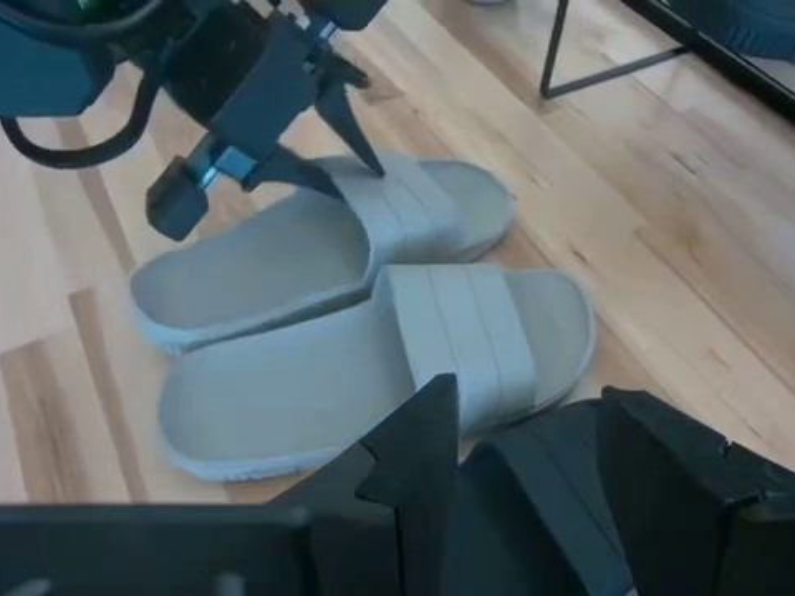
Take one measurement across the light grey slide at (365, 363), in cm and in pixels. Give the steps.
Actual size ≈ 25.6 cm
Edge pixels: (160, 411), (591, 311)
Apparent size = √((591 − 160)² + (411 − 311)²) = 442 px
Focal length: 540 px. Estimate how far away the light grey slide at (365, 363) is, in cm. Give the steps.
Distance = focal length × actual size ÷ apparent size = 540 × 25.6 ÷ 442 = 31.3 cm
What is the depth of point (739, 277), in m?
0.41
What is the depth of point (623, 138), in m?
0.49
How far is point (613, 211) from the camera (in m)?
0.44
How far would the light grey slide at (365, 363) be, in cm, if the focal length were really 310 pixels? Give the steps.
Distance = focal length × actual size ÷ apparent size = 310 × 25.6 ÷ 442 = 18.0 cm
